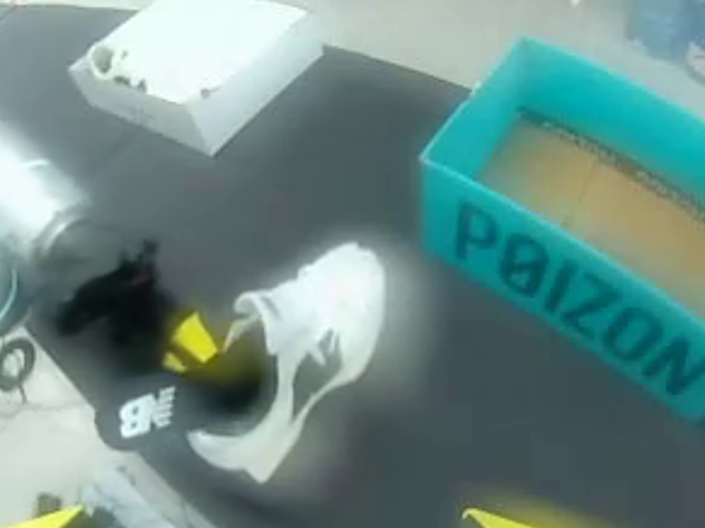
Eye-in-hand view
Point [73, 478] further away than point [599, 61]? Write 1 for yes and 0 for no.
0
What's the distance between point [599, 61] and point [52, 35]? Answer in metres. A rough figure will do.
roughly 2.1 meters
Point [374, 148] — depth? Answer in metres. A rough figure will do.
roughly 0.7 meters
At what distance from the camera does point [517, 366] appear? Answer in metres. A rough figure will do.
roughly 0.5 meters
